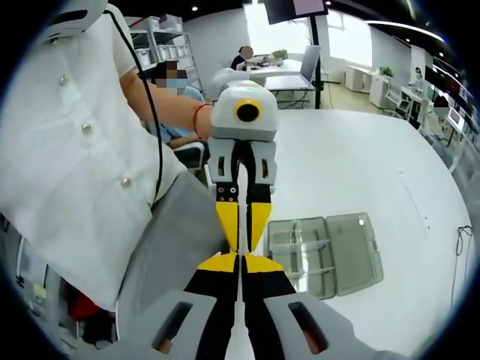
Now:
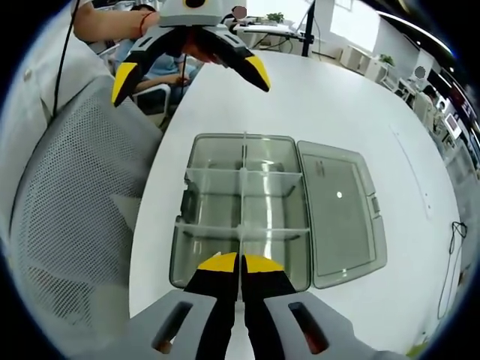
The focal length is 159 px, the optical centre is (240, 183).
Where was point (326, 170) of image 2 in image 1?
[343, 229]
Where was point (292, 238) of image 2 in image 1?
[325, 273]
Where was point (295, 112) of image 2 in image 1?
[321, 183]
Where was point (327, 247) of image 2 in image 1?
[344, 274]
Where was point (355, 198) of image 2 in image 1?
[362, 243]
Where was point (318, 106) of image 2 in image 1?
[337, 171]
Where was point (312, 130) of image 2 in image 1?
[334, 197]
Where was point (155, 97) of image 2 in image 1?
[190, 154]
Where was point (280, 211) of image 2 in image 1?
[317, 258]
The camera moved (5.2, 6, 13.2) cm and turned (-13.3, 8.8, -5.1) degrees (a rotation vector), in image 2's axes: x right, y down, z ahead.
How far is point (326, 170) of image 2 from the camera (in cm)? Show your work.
Match in image 1: (343, 229)
Lens distortion: too large to triangulate
Depth ≈ 17.7 cm
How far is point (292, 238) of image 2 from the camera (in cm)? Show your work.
Match in image 1: (325, 273)
Lens distortion: too large to triangulate
Depth ≈ 15.3 cm
